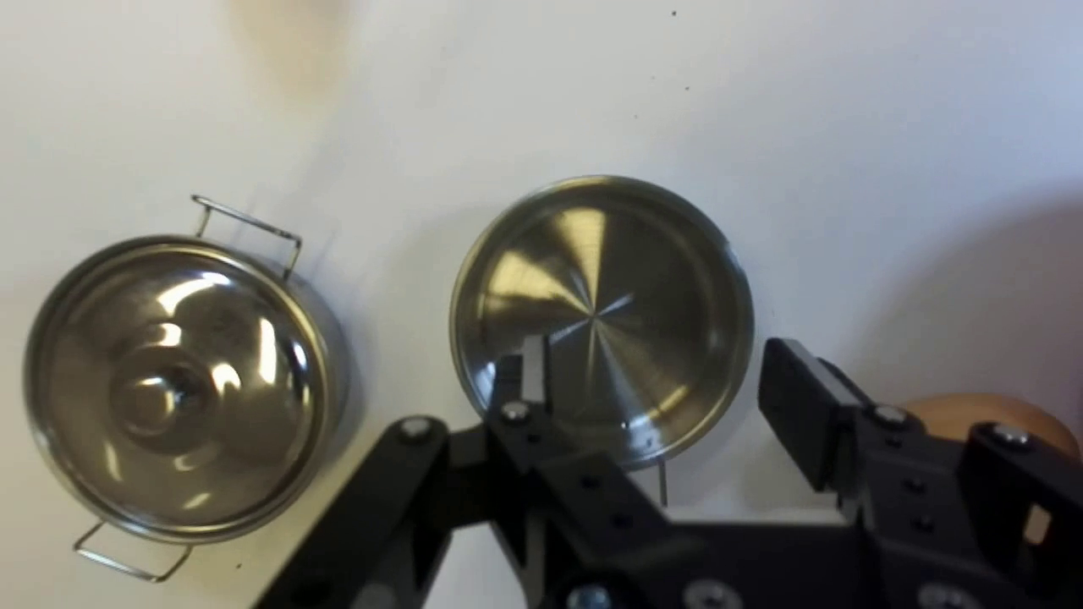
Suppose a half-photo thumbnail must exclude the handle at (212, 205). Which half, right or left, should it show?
right
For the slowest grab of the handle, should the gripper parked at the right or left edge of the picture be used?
right
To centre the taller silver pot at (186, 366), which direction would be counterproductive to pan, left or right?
right
